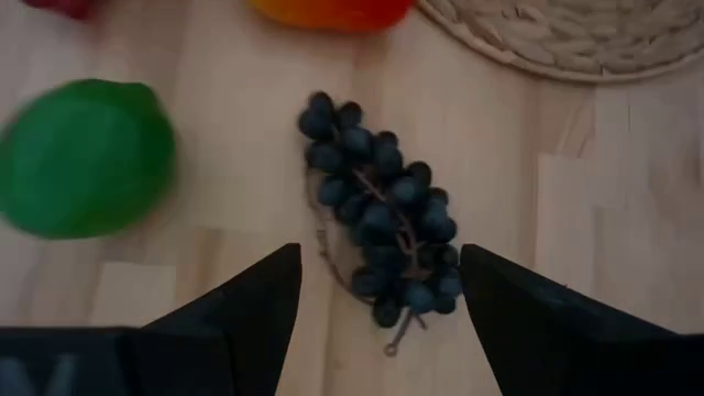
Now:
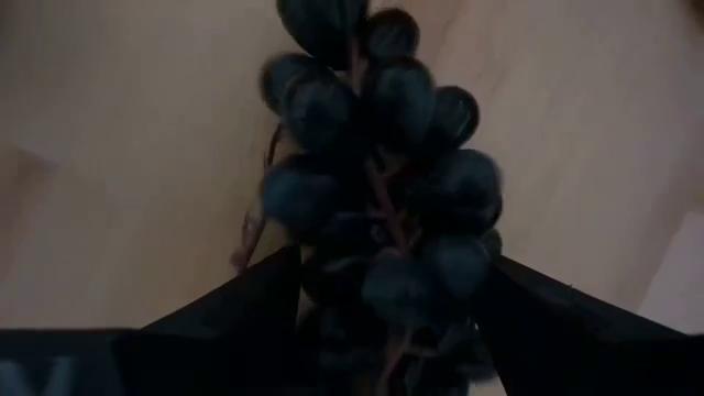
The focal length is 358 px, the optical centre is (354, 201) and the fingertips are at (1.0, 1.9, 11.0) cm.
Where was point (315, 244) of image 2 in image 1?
[349, 222]
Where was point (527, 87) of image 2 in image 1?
[429, 120]
